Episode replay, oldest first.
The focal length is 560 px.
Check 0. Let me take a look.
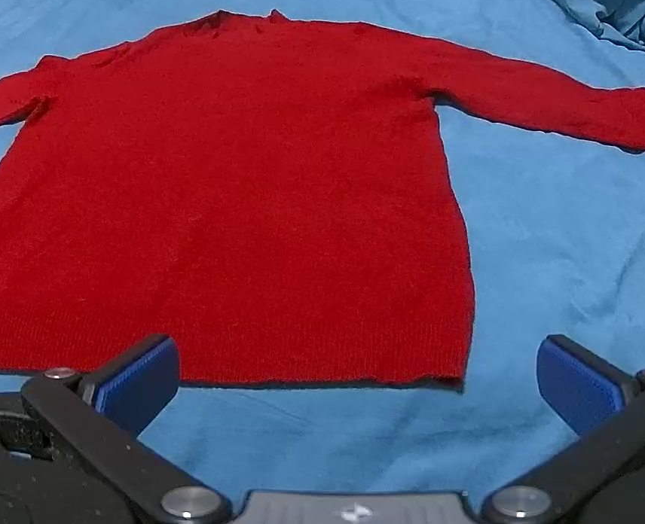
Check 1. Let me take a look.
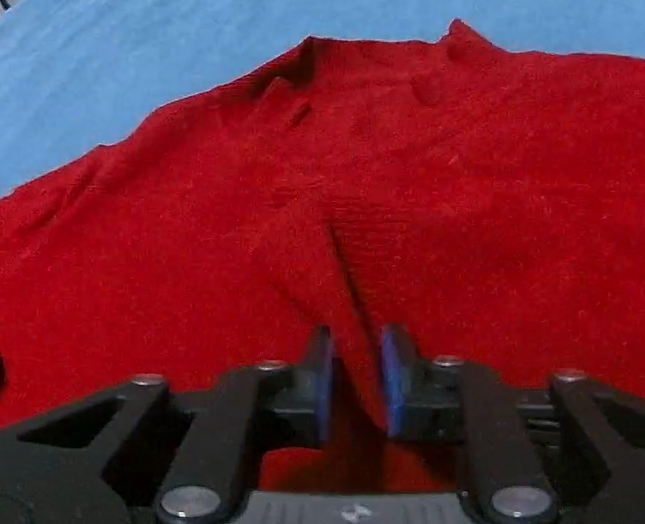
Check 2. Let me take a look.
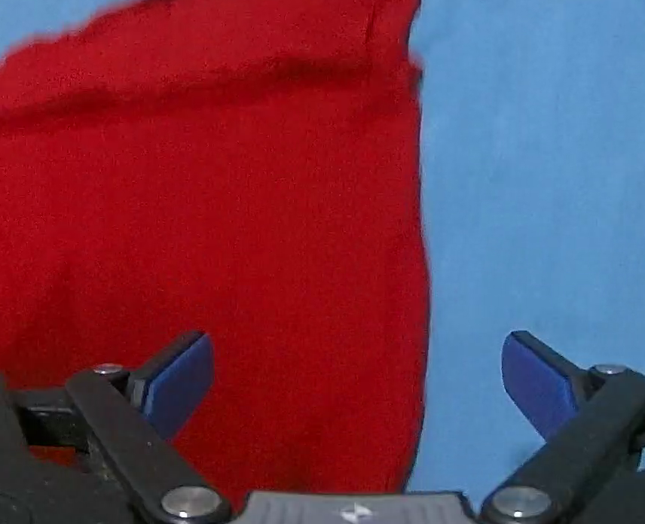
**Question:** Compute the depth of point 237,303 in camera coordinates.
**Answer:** 10.9 inches

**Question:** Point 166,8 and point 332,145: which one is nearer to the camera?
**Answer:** point 332,145

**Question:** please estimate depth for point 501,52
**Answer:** 15.9 inches

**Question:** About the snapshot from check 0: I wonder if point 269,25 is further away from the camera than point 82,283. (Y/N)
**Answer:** Y

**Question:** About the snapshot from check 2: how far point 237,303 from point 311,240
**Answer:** 2.1 inches

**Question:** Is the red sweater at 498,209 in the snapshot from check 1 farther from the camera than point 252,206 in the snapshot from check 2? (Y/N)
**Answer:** N

